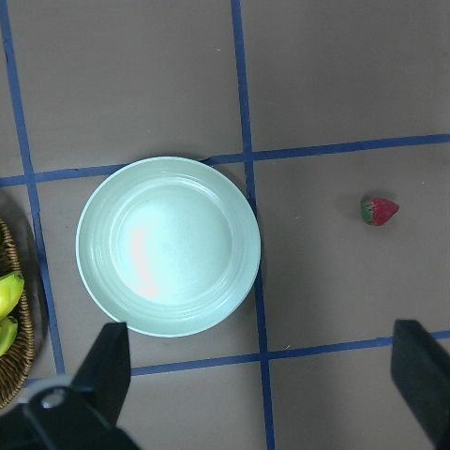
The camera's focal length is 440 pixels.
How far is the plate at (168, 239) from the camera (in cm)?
46.9
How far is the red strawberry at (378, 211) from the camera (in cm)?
45.3
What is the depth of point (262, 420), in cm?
53.6
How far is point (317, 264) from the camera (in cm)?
50.8
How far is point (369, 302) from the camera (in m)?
0.521
